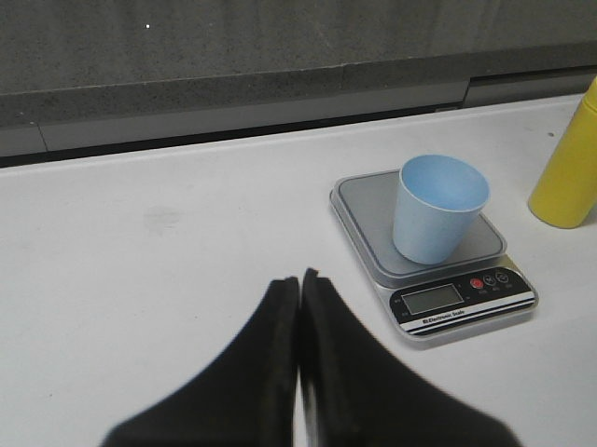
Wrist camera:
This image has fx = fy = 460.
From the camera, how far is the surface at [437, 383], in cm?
38.7 cm

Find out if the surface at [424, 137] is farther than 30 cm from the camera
yes

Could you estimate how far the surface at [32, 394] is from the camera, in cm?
36.1 cm

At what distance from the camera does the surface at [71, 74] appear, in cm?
53.4 cm

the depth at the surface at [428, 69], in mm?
641 mm

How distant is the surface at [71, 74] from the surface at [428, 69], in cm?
45.8 cm

